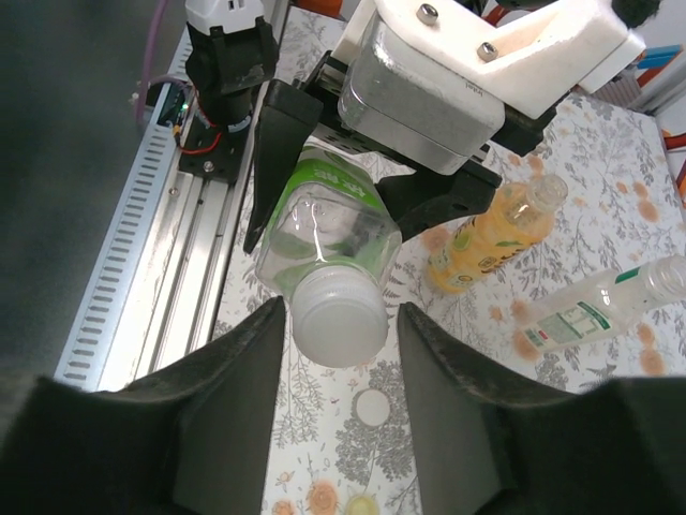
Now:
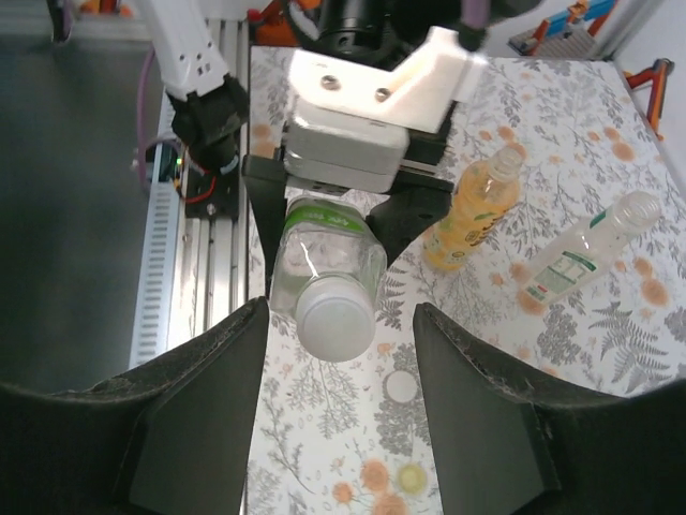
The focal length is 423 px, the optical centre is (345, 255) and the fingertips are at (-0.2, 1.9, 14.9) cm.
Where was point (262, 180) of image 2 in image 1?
[288, 116]
